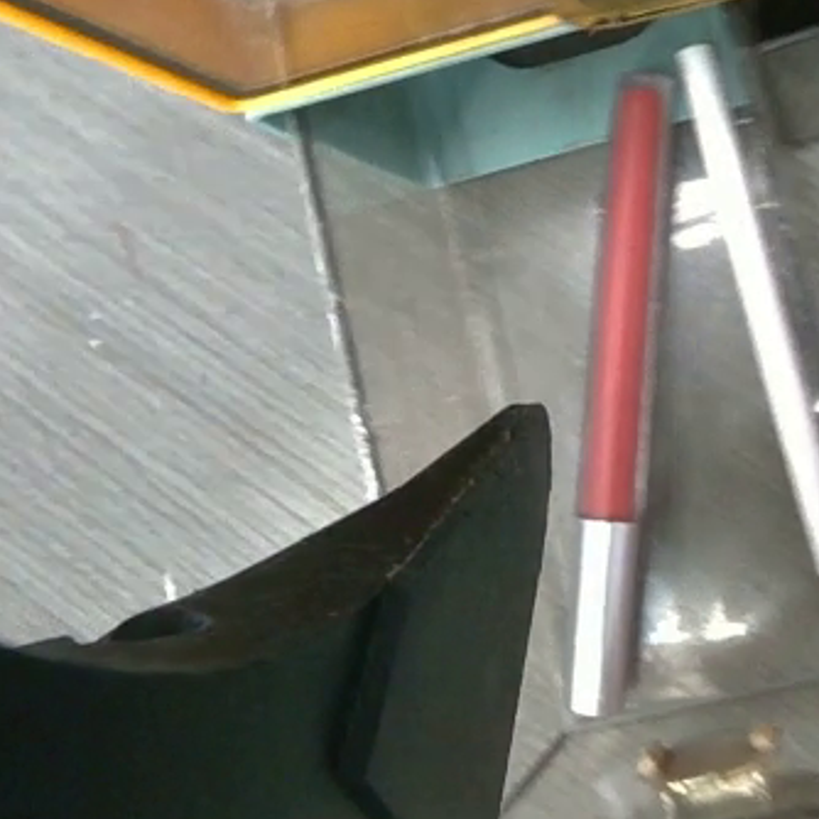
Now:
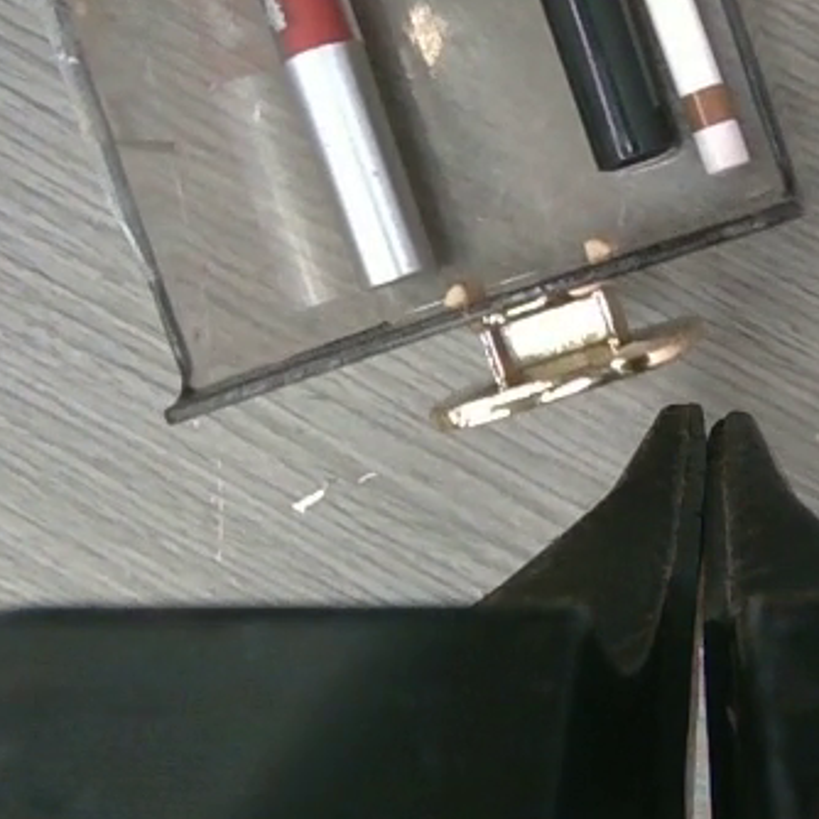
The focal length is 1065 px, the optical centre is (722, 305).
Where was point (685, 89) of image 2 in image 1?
out of view
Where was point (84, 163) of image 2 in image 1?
hidden
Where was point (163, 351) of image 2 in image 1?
hidden
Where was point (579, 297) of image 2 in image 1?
[744, 780]
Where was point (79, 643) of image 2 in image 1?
on the gripper
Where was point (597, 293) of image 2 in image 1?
[758, 777]
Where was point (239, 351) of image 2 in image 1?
hidden
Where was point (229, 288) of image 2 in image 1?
hidden
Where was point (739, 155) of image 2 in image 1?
out of view
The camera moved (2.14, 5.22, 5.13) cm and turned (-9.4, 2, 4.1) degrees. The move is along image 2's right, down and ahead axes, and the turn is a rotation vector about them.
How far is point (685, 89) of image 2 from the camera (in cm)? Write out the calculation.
Same point in image 1: out of view, so can't triangulate
Estimated depth ~ 17.0 cm
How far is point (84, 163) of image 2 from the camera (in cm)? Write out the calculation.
Same point in image 1: hidden, so can't triangulate
Estimated depth ~ 19.5 cm
